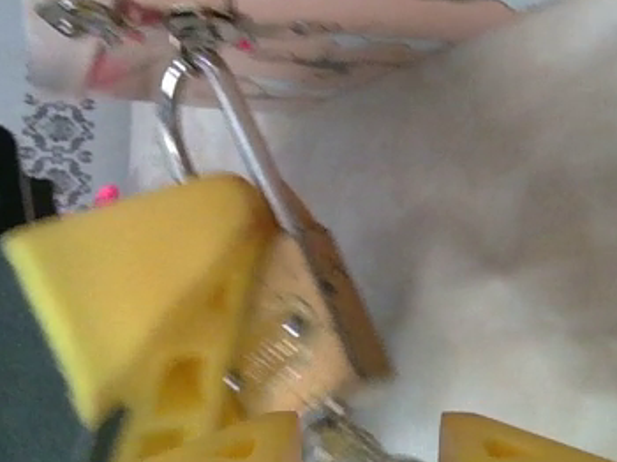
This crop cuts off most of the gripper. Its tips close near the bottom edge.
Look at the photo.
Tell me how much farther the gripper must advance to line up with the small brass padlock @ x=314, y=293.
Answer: 2.1 cm.
